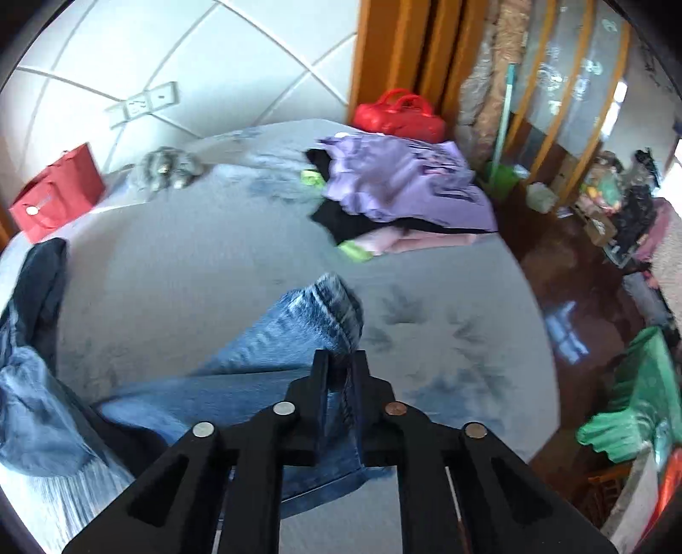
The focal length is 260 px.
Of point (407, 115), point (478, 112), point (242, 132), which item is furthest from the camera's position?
point (478, 112)

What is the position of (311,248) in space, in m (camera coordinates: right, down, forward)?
(-0.033, -0.047, 0.310)

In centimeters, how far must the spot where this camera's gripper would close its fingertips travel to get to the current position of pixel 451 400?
15.4

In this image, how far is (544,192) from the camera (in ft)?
2.852

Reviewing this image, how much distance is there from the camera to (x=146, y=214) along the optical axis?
1.103ft

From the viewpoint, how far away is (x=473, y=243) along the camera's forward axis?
34.0 cm

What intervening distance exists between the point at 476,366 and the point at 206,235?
1.182 feet

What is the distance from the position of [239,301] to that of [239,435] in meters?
0.210

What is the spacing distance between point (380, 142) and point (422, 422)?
0.343 metres

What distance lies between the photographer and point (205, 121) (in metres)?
0.599

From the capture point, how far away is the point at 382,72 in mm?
595

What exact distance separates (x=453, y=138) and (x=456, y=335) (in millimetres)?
956

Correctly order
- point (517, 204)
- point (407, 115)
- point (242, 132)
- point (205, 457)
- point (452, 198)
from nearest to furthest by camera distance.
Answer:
point (205, 457), point (452, 198), point (242, 132), point (407, 115), point (517, 204)

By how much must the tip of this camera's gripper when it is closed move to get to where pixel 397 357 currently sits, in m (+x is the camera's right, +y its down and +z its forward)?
(0.054, 0.029, 0.111)

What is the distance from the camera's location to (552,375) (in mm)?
230

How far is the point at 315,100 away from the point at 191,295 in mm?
763

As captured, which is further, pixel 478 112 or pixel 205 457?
pixel 478 112

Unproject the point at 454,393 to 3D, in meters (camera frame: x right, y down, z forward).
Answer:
(0.111, 0.101, 0.221)

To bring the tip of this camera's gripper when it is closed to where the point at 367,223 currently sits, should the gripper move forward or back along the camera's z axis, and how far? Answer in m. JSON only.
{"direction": "forward", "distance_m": 0.138}

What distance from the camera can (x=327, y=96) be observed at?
0.697m

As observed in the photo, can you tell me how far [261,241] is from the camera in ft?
1.022

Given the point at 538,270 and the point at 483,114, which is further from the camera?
the point at 538,270

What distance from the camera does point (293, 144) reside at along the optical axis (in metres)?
0.471

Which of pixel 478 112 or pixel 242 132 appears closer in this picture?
pixel 242 132

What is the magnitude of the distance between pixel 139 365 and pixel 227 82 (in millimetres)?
756

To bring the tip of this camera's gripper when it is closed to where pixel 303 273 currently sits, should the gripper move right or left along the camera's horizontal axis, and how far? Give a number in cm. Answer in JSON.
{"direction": "left", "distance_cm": 4.0}

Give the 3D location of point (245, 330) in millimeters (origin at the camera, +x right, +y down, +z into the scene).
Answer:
(-92, 41, 244)
